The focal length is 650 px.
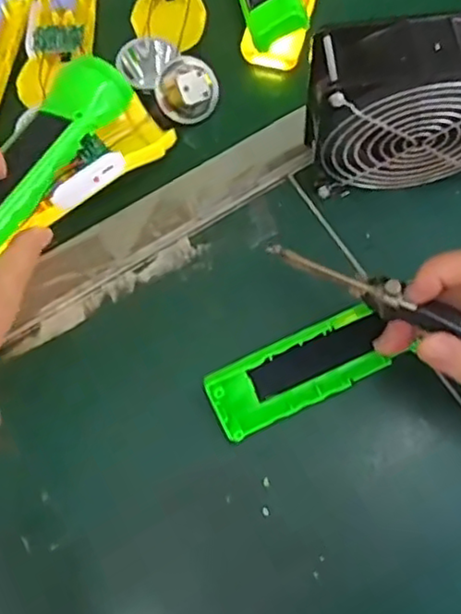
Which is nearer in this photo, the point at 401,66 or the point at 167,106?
the point at 401,66

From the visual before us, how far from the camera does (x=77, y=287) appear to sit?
41.9 cm

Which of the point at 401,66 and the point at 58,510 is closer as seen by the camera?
the point at 401,66

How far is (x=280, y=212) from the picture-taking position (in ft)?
1.388

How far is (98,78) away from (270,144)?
11.7cm

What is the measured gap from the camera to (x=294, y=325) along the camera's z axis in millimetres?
417

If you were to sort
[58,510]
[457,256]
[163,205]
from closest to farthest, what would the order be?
[457,256]
[58,510]
[163,205]

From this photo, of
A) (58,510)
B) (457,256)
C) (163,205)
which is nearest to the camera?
(457,256)

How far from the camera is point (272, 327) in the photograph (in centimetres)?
41.8

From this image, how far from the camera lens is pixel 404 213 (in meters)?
0.421

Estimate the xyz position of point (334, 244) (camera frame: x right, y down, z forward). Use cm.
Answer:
(6.8, -4.1, 41.4)

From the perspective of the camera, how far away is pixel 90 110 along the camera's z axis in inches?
15.79

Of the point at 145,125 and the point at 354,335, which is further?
the point at 145,125

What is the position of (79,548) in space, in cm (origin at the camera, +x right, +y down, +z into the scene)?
(-8.4, 13.4, 37.7)

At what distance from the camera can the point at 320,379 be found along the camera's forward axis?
0.381 m

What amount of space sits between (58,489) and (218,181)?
0.697 feet

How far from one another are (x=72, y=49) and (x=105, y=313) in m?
0.197

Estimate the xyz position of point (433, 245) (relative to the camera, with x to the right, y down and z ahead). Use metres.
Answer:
(0.133, -0.041, 0.417)

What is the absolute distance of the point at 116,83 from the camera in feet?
1.339

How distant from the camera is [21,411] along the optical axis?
0.396 meters

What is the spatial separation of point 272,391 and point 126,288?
11.4cm

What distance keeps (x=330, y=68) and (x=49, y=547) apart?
0.984 feet

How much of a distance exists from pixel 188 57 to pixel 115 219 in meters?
0.126
